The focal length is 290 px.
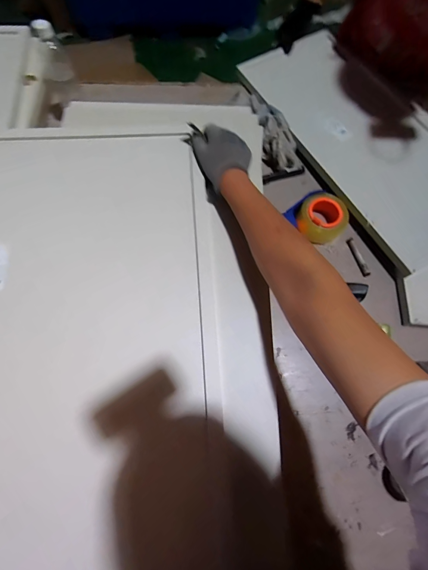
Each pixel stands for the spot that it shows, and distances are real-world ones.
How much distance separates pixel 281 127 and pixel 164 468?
69.6 centimetres

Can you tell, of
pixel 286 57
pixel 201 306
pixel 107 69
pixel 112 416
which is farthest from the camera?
pixel 107 69

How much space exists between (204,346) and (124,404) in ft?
0.41

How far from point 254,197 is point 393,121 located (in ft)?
1.78

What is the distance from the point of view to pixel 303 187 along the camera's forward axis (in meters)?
0.69

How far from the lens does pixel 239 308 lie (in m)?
0.44

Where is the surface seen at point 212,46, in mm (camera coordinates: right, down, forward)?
(-9, -1327, 1607)

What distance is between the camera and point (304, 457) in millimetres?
501

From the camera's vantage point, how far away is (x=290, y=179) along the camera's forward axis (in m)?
0.68

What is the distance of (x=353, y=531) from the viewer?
461 millimetres

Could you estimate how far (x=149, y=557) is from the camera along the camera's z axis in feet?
1.03

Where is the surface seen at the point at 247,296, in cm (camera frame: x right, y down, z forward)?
(5.1, 1.8, 44.8)

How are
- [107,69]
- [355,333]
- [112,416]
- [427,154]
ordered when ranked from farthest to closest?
1. [107,69]
2. [427,154]
3. [112,416]
4. [355,333]

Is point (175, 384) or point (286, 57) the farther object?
point (286, 57)

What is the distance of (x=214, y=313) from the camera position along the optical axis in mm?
426

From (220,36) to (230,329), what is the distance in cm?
182.2

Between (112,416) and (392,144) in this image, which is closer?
(112,416)

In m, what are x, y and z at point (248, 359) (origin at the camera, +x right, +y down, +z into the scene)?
(0.049, 0.105, 0.408)

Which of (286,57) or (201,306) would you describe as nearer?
(201,306)

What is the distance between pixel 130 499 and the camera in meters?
0.33

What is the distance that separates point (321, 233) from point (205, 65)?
1.60 m

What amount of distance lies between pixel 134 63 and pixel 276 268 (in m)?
1.98

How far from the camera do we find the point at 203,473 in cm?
35.0
